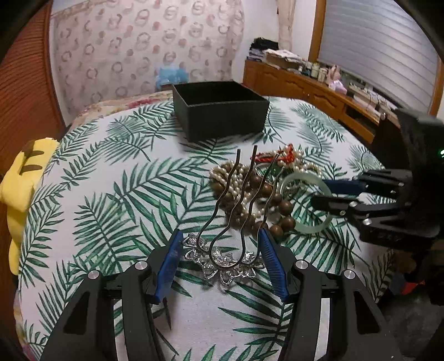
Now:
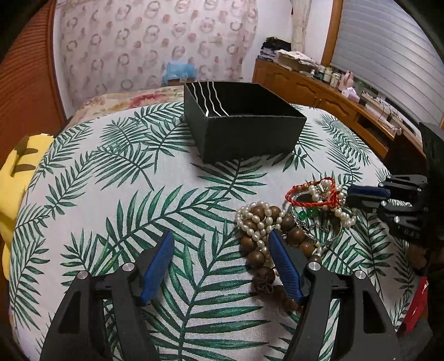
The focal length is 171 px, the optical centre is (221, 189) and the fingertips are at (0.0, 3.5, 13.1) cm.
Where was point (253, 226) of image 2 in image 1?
[222, 176]
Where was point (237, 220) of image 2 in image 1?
[210, 173]
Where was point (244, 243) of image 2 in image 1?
[215, 188]
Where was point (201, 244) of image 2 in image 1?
[183, 192]
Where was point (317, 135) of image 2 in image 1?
[289, 119]
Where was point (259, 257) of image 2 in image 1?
[227, 195]
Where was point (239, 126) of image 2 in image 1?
[213, 112]
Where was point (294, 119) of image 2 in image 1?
[258, 103]
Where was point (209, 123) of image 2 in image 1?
[189, 110]
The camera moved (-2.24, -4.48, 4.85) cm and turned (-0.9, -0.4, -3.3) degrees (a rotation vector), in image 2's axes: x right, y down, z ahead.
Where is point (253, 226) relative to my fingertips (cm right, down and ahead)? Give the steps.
Same point in image 1: (222, 176)
Lens distortion: small
With the camera's turn undone = (222, 176) rotated by (0.9, 0.4, 3.3) degrees = (224, 173)
Parallax in y = 173 - 226 = -53 px
Pixels from centre = 173 - 189 = -16 px
Depth = (focal length * move down - pixels from centre * move ahead) / parallax = (171 * (-4.48) - (-16) * 4.85) / (-53) = (-766.08 - (-77.6)) / (-53) = -688.48 / (-53) = 13.0 cm
Right of the camera: about 2.5 cm
Down from the camera: about 3.0 cm
Offset = (right, down, depth) - fingertips = (2.5, 3.0, 13.0) - (0.0, 3.5, 13.1) = (2.5, -0.5, -0.1) cm
Between the fingers? maybe
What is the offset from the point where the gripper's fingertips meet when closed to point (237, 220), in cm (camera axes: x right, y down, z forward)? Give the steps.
Same point in image 1: (210, 173)
Lens distortion: small
With the camera's turn undone = (210, 173) rotated by (0.9, 0.4, 3.3) degrees = (212, 170)
Parallax in y = 170 - 220 = -50 px
Pixels from centre = 170 - 189 = -19 px
Depth = (focal length * move down - pixels from centre * move ahead) / parallax = (171 * (-4.48) - (-19) * 4.85) / (-50) = (-766.08 - (-92.15)) / (-50) = -673.93 / (-50) = 13.5 cm
Right of the camera: about 1.3 cm
Down from the camera: about 2.6 cm
Offset = (right, down, depth) - fingertips = (1.3, 2.6, 13.5) - (0.0, 3.5, 13.1) = (1.3, -0.9, 0.4) cm
Between the fingers? maybe
